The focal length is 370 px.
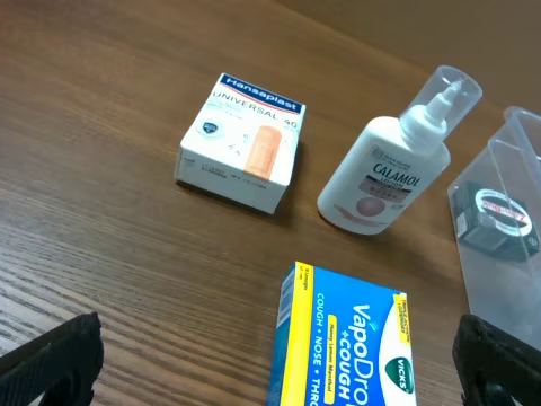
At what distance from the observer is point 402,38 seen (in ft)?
1.80

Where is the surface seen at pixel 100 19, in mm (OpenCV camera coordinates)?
(-176, -190, 382)

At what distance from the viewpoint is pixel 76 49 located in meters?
0.34

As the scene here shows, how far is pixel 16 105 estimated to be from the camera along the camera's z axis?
0.910ft

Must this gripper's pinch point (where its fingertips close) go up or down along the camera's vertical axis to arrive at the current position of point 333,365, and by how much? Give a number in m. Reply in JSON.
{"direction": "down", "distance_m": 0.053}

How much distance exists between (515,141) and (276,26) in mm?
344

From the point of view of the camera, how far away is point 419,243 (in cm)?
31.9

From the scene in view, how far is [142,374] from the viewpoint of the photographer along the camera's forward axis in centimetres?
19.2

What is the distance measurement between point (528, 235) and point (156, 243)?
25.6 cm

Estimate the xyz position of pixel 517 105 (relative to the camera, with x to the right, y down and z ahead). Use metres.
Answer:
(0.397, -0.157, 0.571)

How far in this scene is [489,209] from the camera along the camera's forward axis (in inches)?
11.75

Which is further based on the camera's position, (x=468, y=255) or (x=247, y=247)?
(x=468, y=255)

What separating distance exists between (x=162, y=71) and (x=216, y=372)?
28.1 centimetres

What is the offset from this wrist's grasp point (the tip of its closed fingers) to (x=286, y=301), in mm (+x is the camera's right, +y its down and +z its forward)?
(9, 27, 129)

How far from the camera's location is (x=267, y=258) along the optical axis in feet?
0.86

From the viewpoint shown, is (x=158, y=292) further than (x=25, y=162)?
No

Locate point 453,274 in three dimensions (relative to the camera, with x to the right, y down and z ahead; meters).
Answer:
(0.157, 0.061, 0.308)

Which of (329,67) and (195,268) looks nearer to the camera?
(195,268)

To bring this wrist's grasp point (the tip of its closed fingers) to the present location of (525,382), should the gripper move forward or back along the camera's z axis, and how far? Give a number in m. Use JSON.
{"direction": "back", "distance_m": 0.028}

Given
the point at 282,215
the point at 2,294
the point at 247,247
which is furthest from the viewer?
the point at 282,215

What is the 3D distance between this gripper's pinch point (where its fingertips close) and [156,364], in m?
0.13

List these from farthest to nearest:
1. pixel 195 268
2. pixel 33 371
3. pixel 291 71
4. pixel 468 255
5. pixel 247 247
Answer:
pixel 291 71, pixel 468 255, pixel 247 247, pixel 195 268, pixel 33 371

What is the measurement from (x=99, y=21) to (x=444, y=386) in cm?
44.8

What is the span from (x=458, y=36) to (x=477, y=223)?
1.160 feet

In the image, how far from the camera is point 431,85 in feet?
0.70

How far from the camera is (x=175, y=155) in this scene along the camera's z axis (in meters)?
0.29

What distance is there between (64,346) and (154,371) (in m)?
0.13
